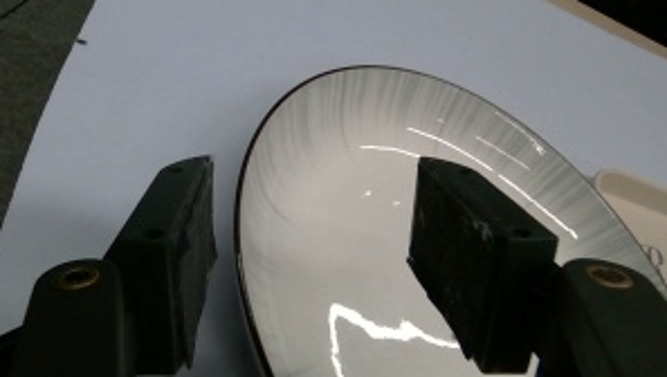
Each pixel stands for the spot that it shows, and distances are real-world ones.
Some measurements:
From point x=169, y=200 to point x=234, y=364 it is 7.1 cm.
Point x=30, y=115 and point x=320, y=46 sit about 86.6 cm from each other.
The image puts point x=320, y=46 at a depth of 24.0 cm.
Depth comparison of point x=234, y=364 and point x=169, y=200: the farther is point x=234, y=364.
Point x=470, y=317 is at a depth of 8.9 cm.
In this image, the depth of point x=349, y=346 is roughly 15.5 cm.
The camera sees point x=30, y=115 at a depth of 88.3 cm.
